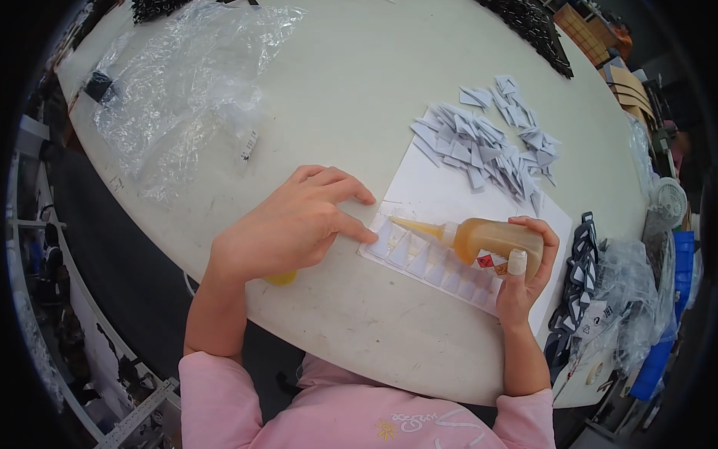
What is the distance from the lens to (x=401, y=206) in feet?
0.944

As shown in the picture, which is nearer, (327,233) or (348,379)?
(327,233)

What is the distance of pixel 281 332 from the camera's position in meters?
0.259

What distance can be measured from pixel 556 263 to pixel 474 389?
0.906ft

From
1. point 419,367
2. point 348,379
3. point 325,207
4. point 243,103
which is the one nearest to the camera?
point 325,207

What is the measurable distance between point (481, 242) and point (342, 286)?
0.544 ft

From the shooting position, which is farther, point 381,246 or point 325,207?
point 381,246

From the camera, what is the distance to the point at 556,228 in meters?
0.321

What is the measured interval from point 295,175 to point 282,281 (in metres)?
0.124

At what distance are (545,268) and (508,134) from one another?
24.2 cm

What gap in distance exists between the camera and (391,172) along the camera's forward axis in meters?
0.290

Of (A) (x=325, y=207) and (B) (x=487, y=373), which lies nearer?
(A) (x=325, y=207)

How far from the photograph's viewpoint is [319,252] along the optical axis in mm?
210

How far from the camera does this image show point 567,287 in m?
0.299

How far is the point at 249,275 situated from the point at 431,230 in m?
0.196

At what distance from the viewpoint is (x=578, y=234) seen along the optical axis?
32.1cm

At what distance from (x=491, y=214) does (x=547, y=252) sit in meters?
0.123

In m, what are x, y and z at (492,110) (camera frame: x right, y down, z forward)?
(0.229, -0.197, 0.320)

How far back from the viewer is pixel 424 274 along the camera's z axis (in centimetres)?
28.4

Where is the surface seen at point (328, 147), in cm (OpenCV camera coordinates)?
(-3.9, -9.7, 28.4)

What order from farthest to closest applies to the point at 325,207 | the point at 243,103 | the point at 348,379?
the point at 348,379 → the point at 243,103 → the point at 325,207

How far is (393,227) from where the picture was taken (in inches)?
11.17

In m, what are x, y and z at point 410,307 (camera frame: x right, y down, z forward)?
(0.066, 0.106, 0.282)
